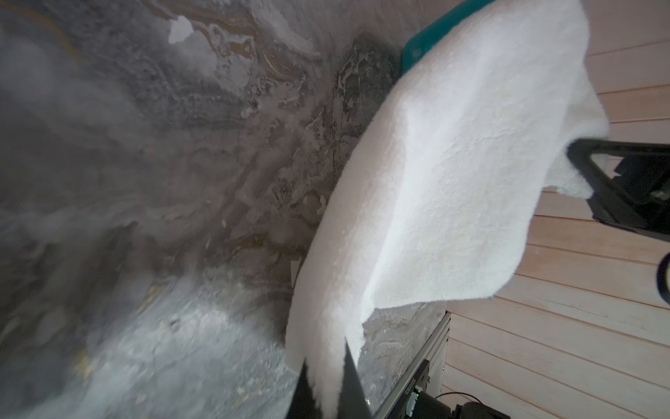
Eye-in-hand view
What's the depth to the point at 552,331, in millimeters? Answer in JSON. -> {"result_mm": 542}
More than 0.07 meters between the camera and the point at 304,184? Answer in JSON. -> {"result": true}
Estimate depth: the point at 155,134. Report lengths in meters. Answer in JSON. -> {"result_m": 0.095}
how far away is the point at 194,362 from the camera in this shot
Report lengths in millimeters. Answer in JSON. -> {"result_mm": 119}
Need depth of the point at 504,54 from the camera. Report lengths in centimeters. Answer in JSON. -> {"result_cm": 13.0}
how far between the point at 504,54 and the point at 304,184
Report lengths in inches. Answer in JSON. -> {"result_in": 5.3}
